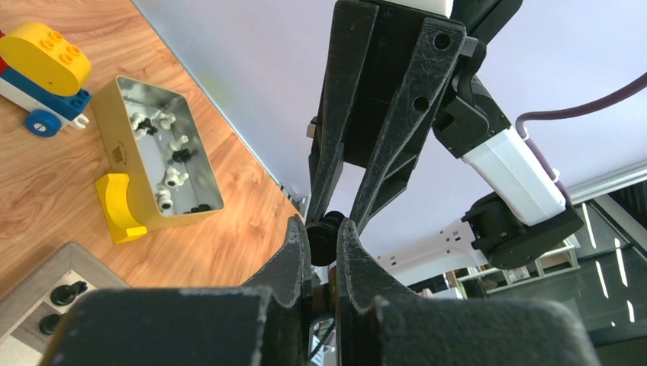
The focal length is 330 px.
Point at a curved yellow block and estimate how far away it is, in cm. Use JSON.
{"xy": [37, 51], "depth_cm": 28.8}
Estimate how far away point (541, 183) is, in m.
0.368
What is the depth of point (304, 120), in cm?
74.0
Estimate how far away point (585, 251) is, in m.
3.819
